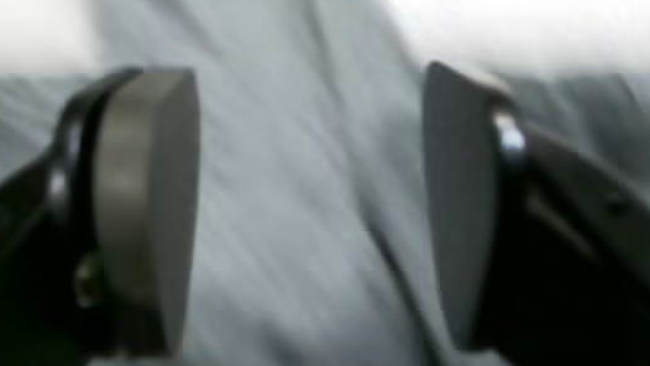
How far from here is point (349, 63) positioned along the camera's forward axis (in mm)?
272

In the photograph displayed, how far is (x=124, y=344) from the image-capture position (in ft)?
0.296

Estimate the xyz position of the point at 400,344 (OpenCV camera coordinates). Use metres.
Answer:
(0.027, 0.058, 0.255)

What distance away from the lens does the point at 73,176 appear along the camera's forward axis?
0.266 ft

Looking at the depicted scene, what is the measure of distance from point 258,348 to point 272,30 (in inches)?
4.98

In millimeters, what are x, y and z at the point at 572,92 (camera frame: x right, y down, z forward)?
(94, -35, 259)

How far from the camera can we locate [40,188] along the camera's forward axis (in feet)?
0.271

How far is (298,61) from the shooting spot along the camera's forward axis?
0.902ft

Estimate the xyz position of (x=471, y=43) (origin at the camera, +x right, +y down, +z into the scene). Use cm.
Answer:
(5.8, -5.6, 26.7)

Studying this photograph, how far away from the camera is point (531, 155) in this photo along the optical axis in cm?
8.5

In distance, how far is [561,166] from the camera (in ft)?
0.276

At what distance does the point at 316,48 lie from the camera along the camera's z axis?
10.81 inches

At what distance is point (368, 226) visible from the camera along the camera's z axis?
10.29 inches
